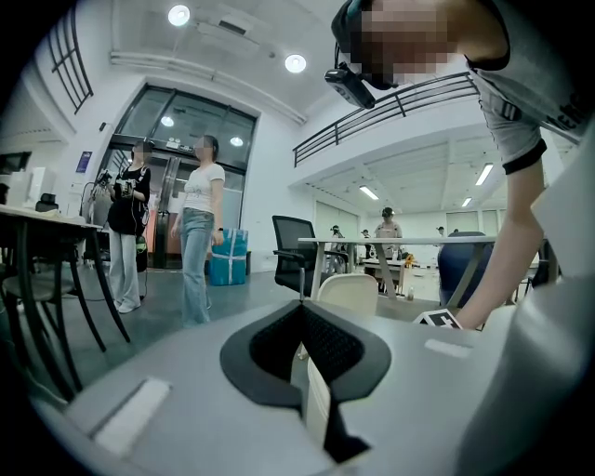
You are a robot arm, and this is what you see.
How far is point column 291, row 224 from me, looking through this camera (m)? Roughly 1.343 m from the viewpoint.
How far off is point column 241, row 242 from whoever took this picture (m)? 2.063 m from the camera.
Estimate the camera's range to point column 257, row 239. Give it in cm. It's 319.7 cm away.
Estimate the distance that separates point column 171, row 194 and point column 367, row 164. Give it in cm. Close to 423.7 cm.
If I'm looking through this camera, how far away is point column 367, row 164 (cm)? It's about 279.6 cm away.
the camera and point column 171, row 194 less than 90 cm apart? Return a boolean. false
